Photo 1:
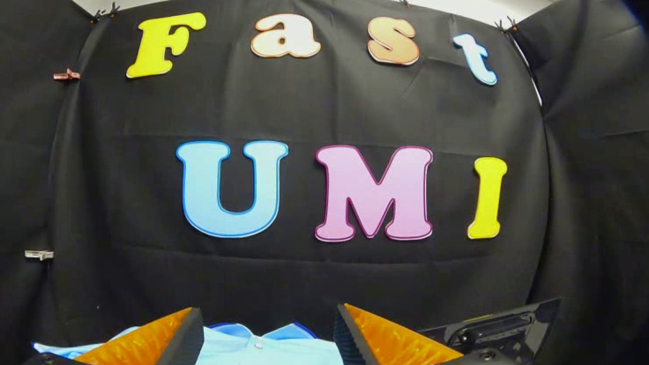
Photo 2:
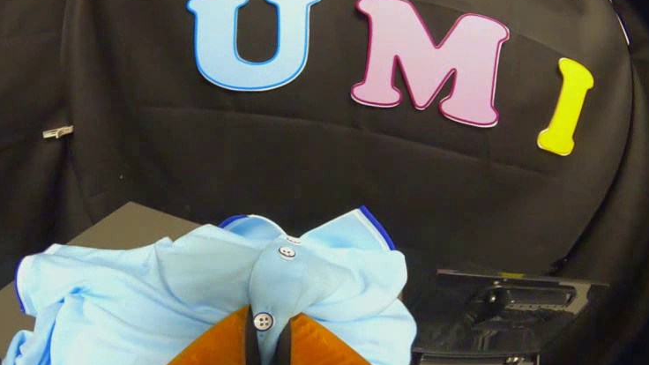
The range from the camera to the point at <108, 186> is 84.6 centimeters.
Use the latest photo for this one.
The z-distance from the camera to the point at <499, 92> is 57.4 centimeters.
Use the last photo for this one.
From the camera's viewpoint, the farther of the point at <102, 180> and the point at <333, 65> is the point at <102, 180>.
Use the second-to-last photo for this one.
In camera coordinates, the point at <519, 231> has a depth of 86.6 centimeters.
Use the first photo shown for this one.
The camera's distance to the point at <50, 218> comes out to 66.8 centimeters.
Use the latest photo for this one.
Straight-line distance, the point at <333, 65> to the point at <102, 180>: 90.8 centimeters.
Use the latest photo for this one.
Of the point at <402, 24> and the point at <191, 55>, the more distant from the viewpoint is the point at <191, 55>.
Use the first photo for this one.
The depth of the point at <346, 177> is 84.0 centimeters.
